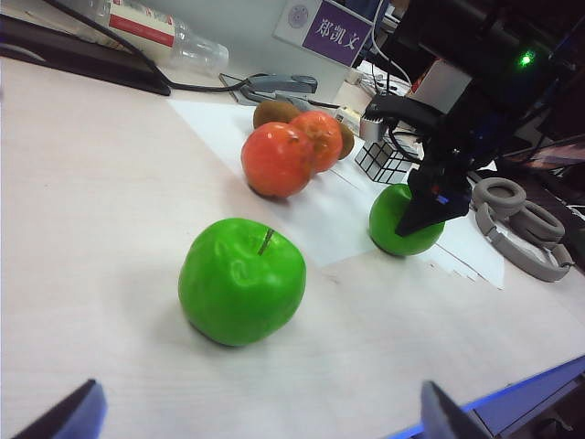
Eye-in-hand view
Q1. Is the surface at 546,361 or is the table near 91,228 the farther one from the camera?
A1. the surface at 546,361

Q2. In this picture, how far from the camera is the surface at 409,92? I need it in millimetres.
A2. 976 mm

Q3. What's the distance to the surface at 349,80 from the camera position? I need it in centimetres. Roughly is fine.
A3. 111 cm

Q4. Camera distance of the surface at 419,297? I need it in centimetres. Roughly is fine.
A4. 43 cm

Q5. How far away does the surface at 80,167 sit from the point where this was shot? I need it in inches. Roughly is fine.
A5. 13 in

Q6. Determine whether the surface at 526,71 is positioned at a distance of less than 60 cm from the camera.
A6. yep

